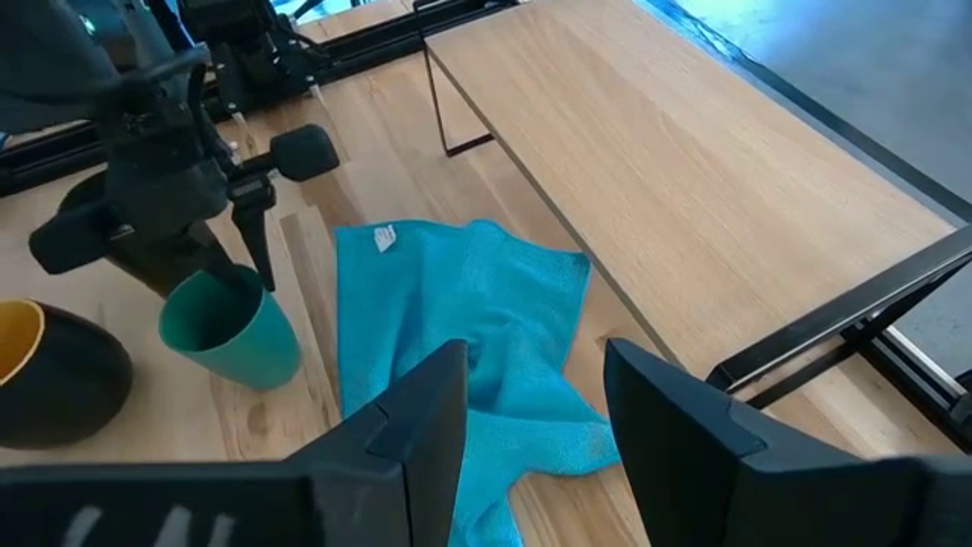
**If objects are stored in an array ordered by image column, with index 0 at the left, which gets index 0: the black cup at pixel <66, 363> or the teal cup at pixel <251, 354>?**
The black cup

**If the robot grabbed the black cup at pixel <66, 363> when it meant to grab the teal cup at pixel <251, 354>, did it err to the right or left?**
Left

